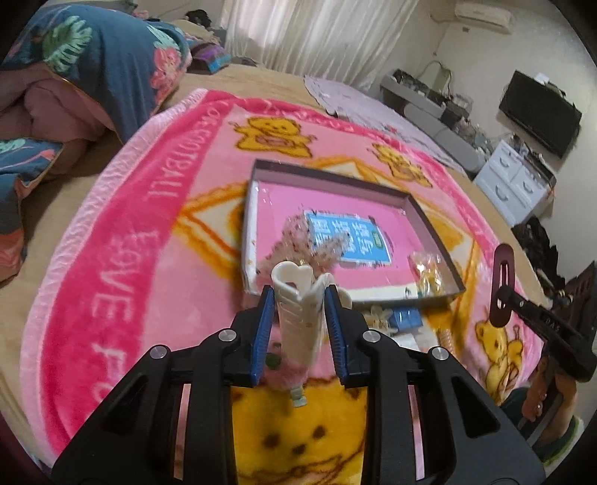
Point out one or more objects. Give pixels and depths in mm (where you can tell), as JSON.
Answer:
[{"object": "pink bear blanket", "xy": [123, 224], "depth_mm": 230}, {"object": "blue-labelled pink book", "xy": [352, 239]}, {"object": "blue packet", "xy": [407, 317], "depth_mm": 226}, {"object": "shallow box", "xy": [336, 179], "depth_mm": 375}]

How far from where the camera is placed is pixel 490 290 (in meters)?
0.35

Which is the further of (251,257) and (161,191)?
(161,191)

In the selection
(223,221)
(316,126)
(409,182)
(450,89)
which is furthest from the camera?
(450,89)

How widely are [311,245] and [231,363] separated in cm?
19.9

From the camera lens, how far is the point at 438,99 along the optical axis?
183.6cm

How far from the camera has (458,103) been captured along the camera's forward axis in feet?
5.41

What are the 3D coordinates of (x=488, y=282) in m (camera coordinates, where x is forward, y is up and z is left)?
(0.366, -0.098, -0.416)

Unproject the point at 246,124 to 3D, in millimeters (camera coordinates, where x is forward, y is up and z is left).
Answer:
(493, 271, 123)

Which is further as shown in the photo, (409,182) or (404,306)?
(409,182)

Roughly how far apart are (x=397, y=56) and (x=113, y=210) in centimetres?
330.8

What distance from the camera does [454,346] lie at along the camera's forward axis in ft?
0.77

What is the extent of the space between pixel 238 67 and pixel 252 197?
1.32 metres

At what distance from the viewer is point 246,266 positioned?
22.3 centimetres

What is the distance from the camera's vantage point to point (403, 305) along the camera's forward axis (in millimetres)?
231

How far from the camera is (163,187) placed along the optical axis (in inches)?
11.43

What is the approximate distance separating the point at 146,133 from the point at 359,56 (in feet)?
9.25

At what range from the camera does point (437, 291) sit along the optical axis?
0.925 feet
